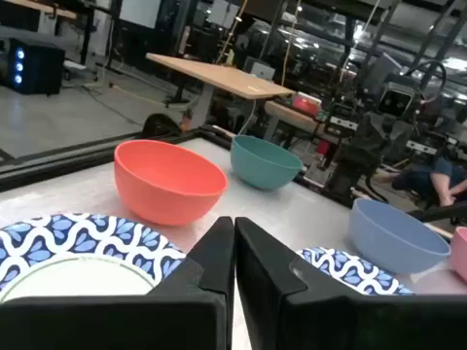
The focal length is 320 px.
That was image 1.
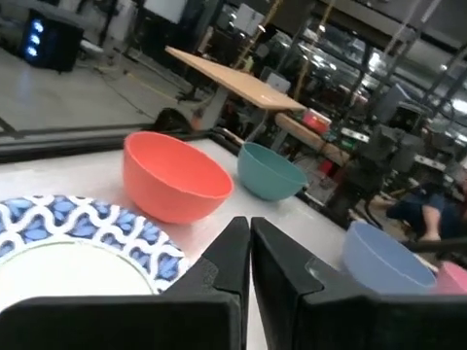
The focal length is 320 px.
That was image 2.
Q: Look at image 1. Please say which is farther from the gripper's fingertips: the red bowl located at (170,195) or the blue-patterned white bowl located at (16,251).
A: The red bowl
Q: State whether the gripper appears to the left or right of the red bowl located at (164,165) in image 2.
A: Right
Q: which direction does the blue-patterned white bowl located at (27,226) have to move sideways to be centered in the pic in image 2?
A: Right
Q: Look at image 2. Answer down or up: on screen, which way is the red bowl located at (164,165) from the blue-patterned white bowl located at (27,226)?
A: Up
